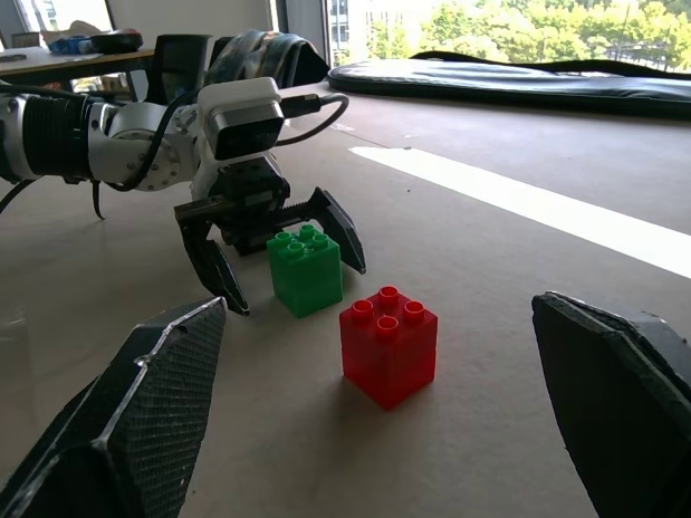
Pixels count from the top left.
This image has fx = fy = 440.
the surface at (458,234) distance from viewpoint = 330 mm
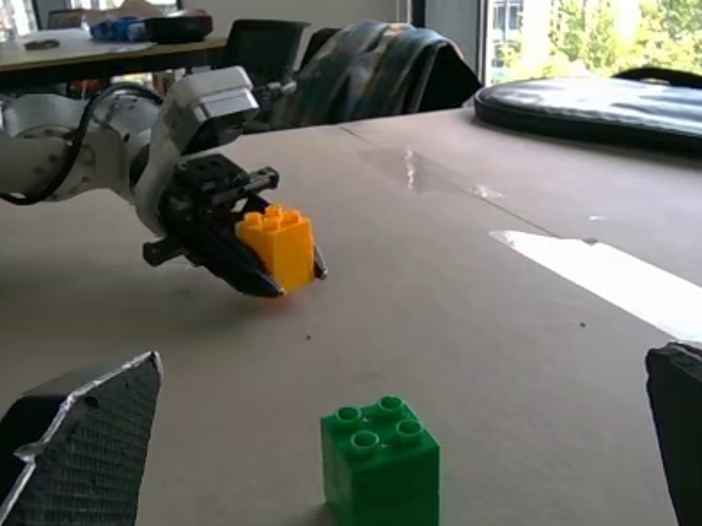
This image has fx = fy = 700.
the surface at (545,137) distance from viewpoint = 755 mm
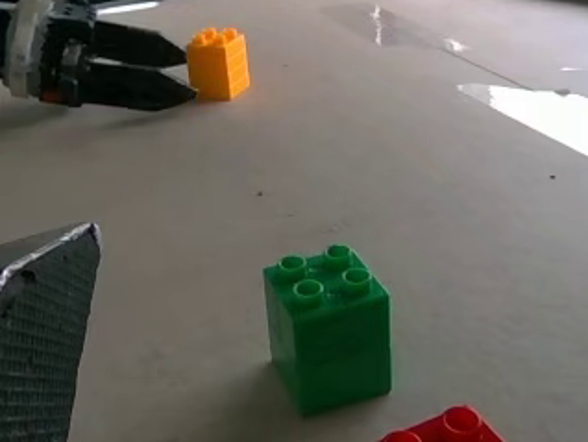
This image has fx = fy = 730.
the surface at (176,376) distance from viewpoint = 260 mm
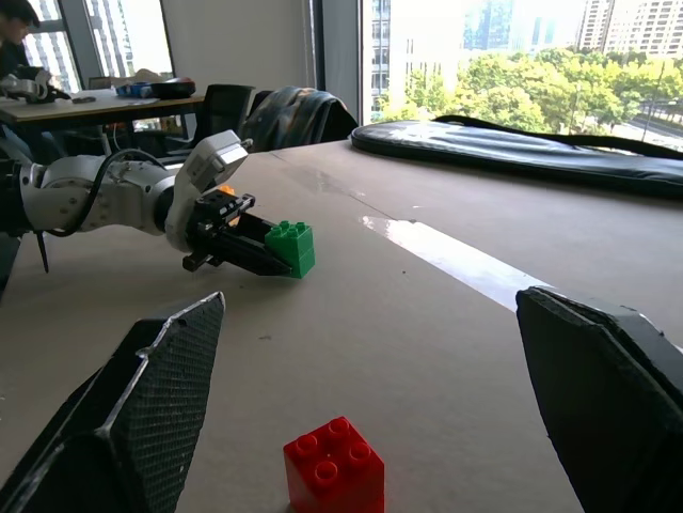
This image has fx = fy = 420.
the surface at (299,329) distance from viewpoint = 314 mm
